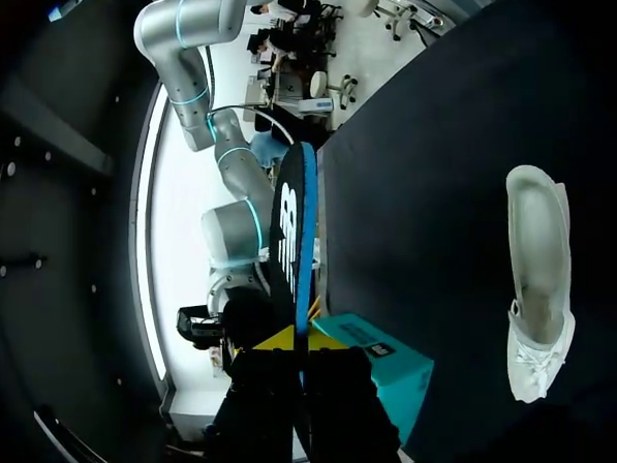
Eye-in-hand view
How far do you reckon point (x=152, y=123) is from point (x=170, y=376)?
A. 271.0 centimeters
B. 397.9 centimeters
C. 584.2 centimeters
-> B
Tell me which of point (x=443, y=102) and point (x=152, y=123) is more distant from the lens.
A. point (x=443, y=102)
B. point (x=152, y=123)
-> B
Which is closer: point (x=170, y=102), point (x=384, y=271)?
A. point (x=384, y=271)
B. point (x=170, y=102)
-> A
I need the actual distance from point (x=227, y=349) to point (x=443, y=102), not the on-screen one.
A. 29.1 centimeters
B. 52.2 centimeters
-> B
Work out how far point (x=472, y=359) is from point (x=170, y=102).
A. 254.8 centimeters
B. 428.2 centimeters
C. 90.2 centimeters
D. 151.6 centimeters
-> B
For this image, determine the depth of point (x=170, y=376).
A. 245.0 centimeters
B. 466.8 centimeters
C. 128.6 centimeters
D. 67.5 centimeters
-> A
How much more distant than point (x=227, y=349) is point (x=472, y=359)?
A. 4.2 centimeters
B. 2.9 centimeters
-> A
